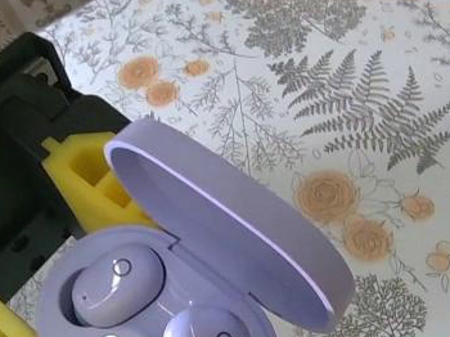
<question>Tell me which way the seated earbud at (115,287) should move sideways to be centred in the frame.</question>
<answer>right</answer>
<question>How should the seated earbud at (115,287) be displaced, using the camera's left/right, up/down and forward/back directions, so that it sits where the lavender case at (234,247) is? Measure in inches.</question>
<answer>right: 1.0, up: 0.3 and forward: 0.3</answer>
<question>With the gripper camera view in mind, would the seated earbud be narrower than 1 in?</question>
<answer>yes</answer>
